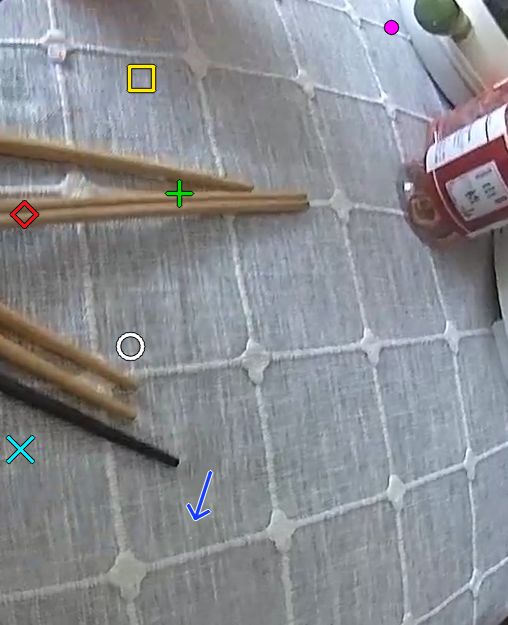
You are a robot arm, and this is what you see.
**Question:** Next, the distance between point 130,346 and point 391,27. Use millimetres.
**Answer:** 317 millimeters

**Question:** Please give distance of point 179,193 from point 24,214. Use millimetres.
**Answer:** 67 millimeters

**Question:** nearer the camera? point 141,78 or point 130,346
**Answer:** point 130,346

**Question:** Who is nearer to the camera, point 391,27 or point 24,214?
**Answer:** point 24,214

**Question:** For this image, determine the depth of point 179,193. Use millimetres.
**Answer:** 234 millimeters

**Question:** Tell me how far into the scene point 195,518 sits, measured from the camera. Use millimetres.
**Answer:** 210 millimeters

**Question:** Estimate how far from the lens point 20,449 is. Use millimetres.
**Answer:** 179 millimeters

